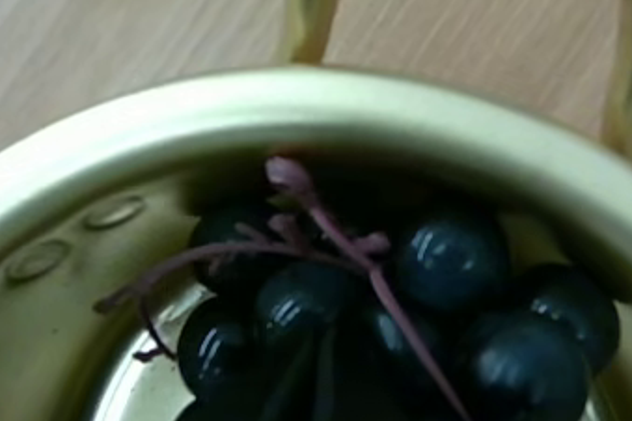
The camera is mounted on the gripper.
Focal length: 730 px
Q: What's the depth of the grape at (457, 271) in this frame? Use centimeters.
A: 10.8 cm.
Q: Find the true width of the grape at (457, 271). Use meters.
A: 0.018 m.
